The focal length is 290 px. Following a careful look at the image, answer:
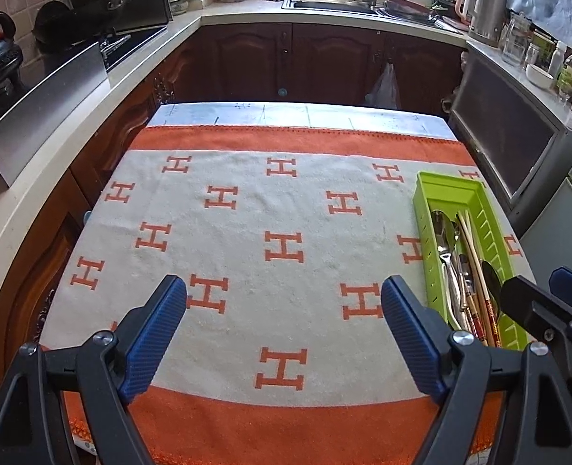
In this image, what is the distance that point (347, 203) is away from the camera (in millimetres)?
412

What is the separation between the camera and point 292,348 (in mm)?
288

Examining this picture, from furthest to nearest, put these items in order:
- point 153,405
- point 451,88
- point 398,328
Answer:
point 451,88, point 153,405, point 398,328

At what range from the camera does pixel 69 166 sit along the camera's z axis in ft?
1.270

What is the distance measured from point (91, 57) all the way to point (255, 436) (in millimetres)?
670

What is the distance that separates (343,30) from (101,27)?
83.2 cm

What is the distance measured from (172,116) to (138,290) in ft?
1.313

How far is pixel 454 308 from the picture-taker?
0.968ft

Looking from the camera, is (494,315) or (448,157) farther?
(448,157)

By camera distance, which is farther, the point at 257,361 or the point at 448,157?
the point at 448,157

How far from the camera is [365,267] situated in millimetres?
349

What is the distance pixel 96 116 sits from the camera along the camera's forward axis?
0.412 meters

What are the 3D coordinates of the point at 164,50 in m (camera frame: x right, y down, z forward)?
(-0.328, -0.472, 0.620)

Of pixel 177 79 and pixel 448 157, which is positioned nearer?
pixel 448 157

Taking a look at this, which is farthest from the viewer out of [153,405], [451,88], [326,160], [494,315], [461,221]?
[451,88]

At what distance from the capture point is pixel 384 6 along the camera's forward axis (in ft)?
3.454

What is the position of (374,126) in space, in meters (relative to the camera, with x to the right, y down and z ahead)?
(0.179, -0.209, 0.544)

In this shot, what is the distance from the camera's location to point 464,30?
932 mm

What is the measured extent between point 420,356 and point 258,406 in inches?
8.85

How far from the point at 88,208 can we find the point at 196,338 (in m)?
0.355

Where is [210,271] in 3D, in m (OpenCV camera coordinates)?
(-0.090, 0.047, 0.341)

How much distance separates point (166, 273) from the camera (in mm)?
336

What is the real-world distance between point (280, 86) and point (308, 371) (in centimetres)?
108.0
